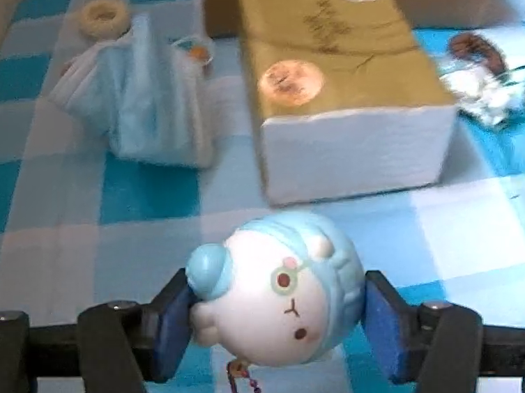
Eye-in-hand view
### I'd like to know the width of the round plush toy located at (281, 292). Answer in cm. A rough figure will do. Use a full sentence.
A gripper closing on the round plush toy located at (281, 292) needs an opening of about 4cm.

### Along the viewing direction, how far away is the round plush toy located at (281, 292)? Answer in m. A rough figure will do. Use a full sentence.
The range from the camera to the round plush toy located at (281, 292) is 0.12m.

